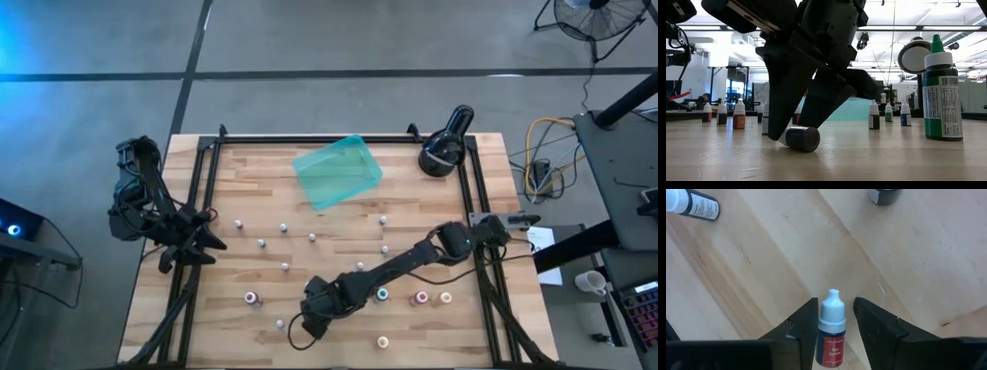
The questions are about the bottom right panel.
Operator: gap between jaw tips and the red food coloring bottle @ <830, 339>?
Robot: 0.026 m
